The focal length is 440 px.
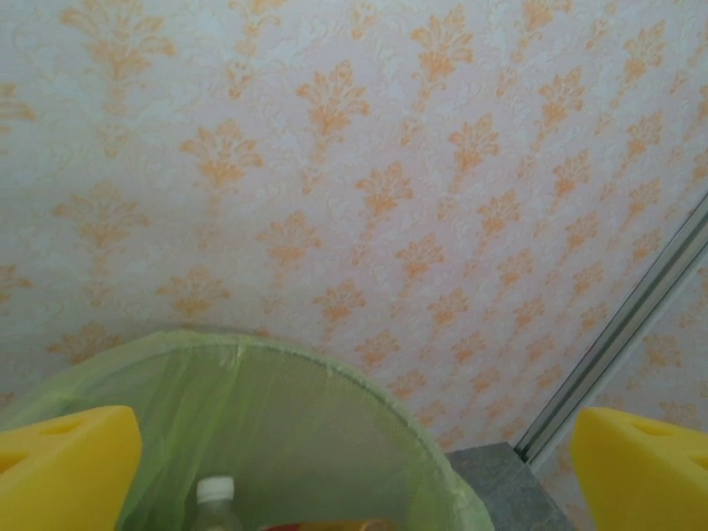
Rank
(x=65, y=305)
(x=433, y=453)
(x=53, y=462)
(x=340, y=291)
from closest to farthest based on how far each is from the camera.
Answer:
(x=53, y=462)
(x=433, y=453)
(x=65, y=305)
(x=340, y=291)

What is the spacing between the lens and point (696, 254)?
59.1 cm

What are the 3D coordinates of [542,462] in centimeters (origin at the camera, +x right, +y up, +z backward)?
(34.9, -35.4, -77.8)

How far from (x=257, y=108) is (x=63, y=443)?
273mm

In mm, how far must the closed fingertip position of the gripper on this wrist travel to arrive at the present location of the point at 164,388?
263

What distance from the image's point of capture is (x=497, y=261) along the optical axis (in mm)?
494

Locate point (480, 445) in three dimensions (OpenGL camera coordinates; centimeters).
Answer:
(22.5, -30.5, -73.9)

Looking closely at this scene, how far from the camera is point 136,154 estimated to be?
0.958ft

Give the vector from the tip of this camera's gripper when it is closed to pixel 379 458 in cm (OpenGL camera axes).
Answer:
(2.4, -11.7, -24.9)

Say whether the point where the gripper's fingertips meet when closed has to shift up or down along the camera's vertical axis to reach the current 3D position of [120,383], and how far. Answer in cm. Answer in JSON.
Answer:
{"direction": "down", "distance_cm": 4.2}

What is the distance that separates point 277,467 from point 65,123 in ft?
1.03

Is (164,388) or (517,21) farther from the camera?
(517,21)

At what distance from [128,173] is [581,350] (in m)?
0.68

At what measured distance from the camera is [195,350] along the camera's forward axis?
324 mm

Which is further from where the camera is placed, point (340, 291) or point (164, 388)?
point (340, 291)

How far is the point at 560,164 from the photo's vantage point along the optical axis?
447 mm

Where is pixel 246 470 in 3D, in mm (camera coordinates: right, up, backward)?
(-92, -183, -388)

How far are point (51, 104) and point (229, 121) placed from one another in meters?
0.10

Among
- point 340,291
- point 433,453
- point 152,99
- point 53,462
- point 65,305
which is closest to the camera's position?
point 53,462

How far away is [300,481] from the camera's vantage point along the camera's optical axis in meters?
0.38

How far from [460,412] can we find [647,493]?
2.024 ft

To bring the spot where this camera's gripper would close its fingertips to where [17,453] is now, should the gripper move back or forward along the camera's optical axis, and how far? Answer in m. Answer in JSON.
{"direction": "back", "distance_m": 0.024}

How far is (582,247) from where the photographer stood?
1.775ft

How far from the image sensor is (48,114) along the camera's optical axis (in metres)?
0.26

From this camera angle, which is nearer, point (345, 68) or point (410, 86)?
point (345, 68)

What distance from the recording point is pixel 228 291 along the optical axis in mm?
380

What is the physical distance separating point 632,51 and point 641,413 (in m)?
0.52
